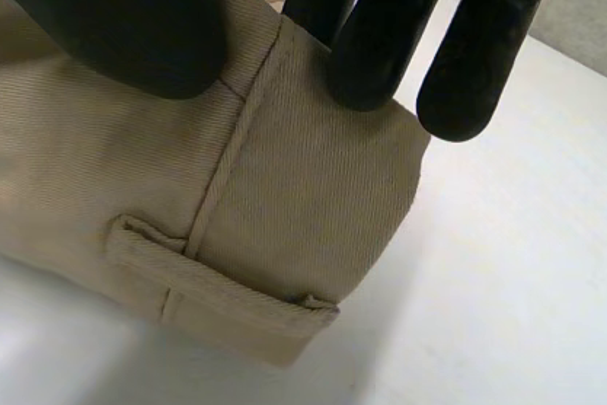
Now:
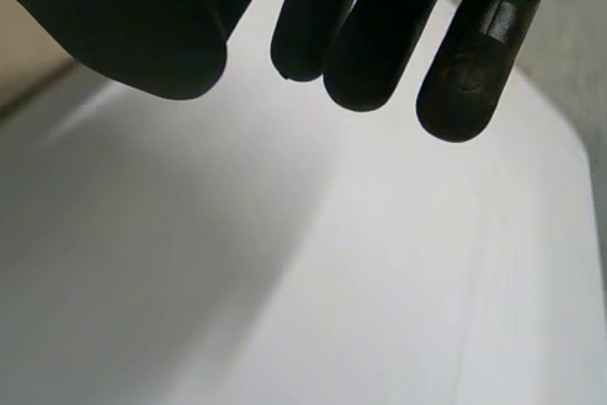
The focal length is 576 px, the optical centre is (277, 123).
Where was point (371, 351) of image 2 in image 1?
out of view
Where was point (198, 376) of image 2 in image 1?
out of view
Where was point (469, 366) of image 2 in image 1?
out of view
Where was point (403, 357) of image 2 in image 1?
out of view
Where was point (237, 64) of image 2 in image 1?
[518, 241]
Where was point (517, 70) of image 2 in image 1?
out of view
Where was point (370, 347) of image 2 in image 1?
out of view
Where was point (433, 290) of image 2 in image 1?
out of view
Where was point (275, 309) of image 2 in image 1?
out of view
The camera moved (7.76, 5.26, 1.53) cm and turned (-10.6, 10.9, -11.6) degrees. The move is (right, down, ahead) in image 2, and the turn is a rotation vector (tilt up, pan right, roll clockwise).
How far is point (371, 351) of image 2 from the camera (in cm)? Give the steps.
In image 1: out of view, so can't triangulate
Estimated depth ≈ 25.6 cm
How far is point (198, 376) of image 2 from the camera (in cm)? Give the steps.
In image 1: out of view, so can't triangulate
Estimated depth ≈ 19.9 cm
